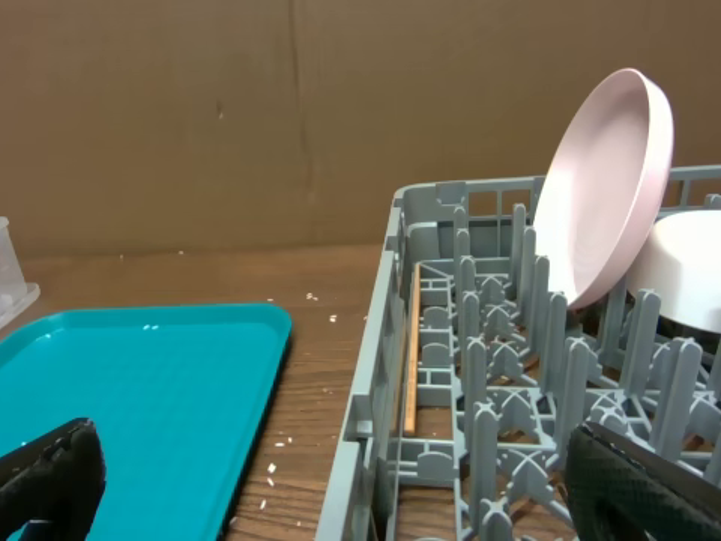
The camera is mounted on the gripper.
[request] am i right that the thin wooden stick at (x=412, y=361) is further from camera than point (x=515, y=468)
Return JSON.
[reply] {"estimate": true}
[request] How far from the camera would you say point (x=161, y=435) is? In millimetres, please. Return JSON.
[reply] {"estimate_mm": 354}
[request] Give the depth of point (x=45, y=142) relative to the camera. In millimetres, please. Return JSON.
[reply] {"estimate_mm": 632}
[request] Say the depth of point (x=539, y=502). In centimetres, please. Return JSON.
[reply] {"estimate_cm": 26.3}
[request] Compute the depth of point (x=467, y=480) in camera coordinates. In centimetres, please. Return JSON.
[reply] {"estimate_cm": 28.5}
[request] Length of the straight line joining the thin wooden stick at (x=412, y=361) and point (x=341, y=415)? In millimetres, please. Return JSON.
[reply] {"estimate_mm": 66}
